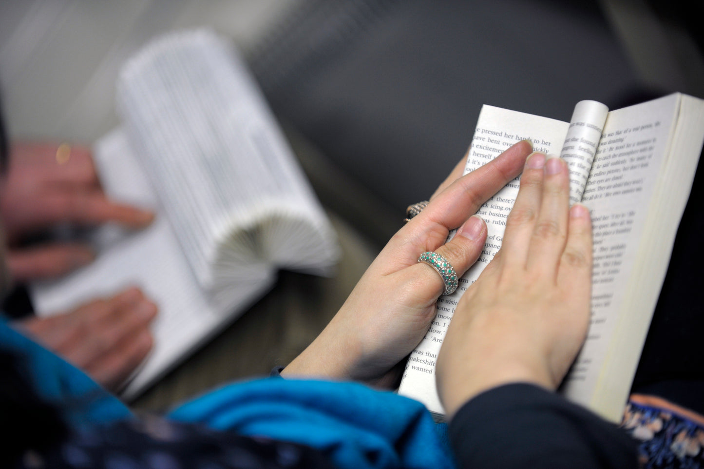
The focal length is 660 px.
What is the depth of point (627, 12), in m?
0.45
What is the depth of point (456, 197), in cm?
32.5
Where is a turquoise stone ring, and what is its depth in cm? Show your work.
Location: (441, 269)
Edges: (427, 251), (456, 288)
Apparent size = √((456 − 427)² + (288 − 251)²) = 47 px
Actual size ≈ 2.2 cm
Distance = focal length × actual size ÷ apparent size = 660 × 2.2 ÷ 47 = 30.9 cm
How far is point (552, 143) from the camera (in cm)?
31.8
